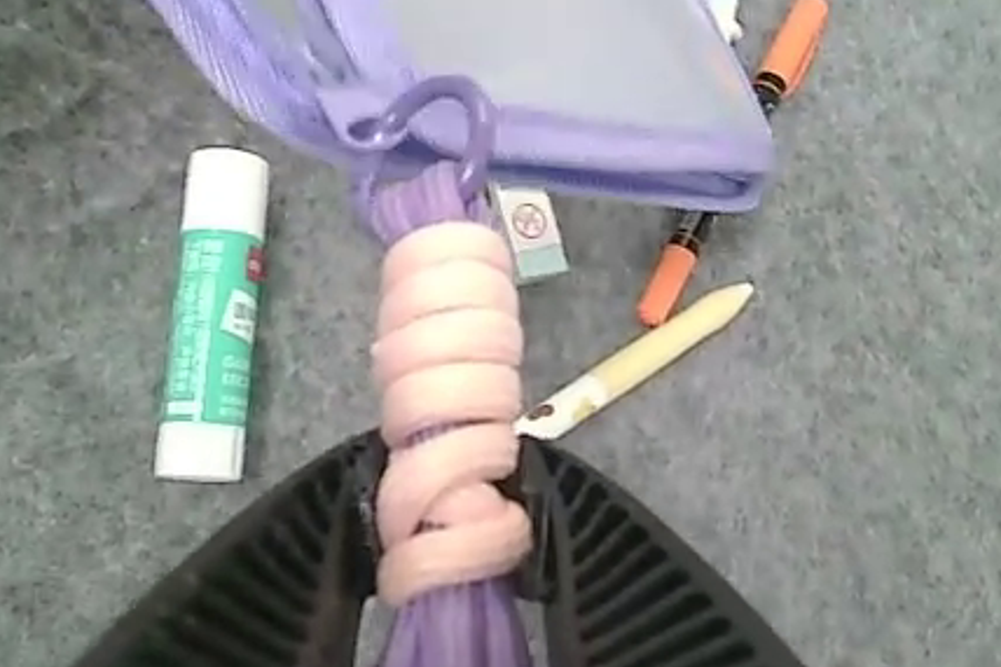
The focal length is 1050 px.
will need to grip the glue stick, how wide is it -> I'd say 2.0cm.
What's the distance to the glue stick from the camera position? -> The camera is 25.0cm from the glue stick.
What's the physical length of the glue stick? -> Best guess, 8.1cm.
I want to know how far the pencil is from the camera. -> That's 31.1cm.
